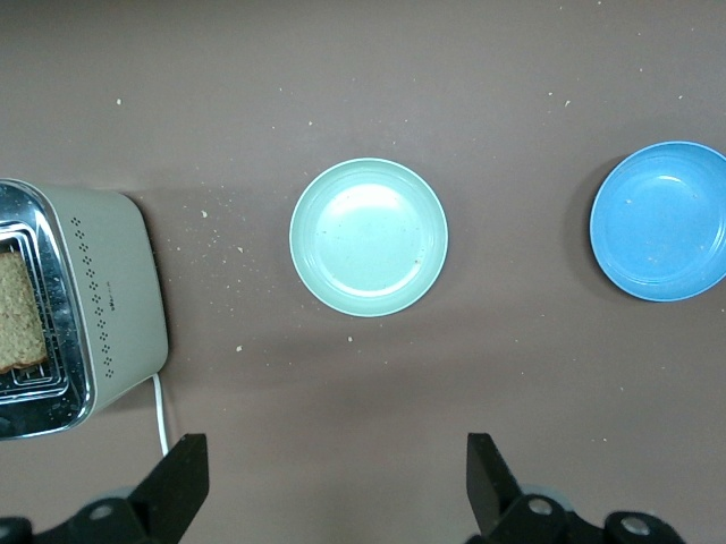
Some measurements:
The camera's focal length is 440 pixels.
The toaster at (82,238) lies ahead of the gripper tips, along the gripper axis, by 27.6 centimetres.
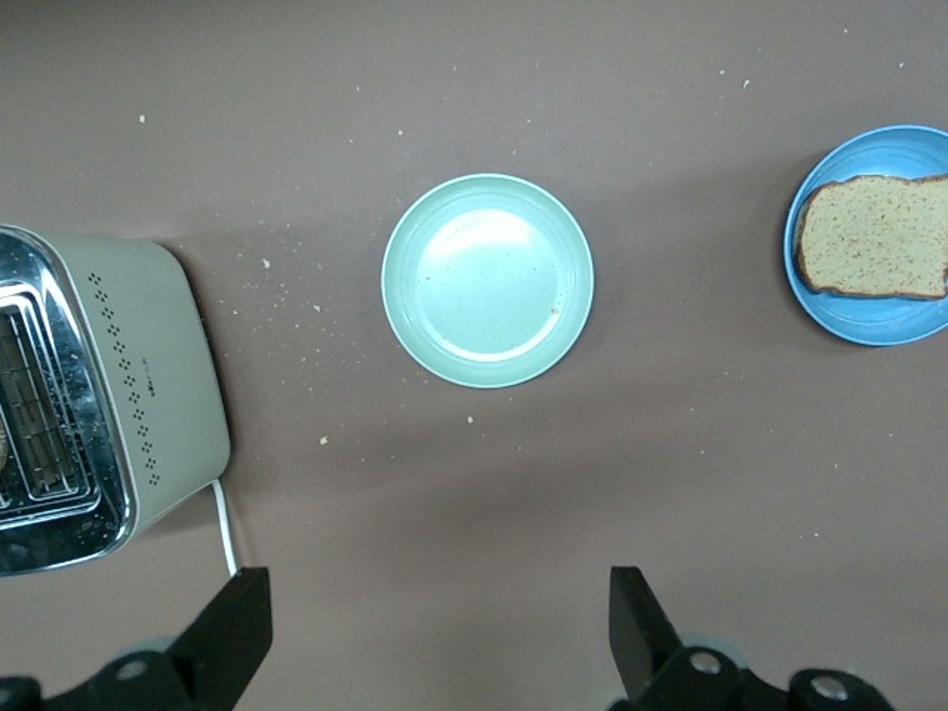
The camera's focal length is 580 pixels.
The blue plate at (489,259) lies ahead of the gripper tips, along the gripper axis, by 39.7 centimetres.
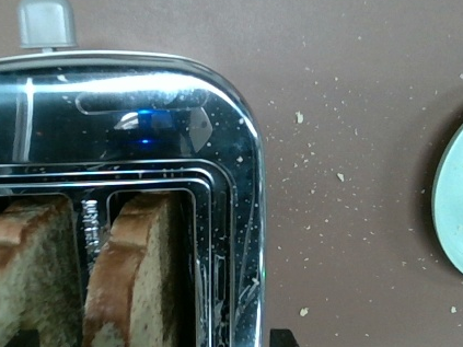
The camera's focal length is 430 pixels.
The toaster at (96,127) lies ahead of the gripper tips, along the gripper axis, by 0.9 centimetres.
